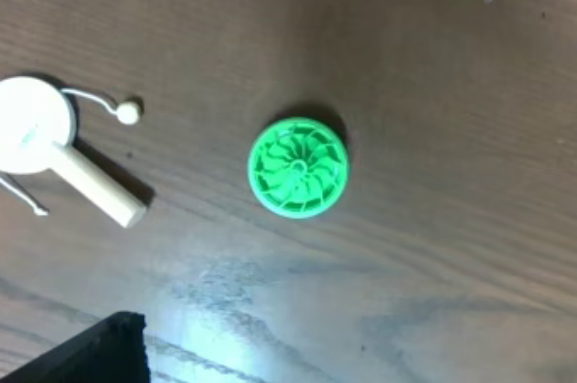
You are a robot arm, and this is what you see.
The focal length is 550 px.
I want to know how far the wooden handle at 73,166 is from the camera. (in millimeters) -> About 283 mm.
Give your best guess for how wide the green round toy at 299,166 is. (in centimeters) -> About 5.1 cm.
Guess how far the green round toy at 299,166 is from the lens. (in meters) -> About 0.285 m.
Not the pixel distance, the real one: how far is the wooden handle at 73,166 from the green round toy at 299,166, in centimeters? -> About 11.6 cm.
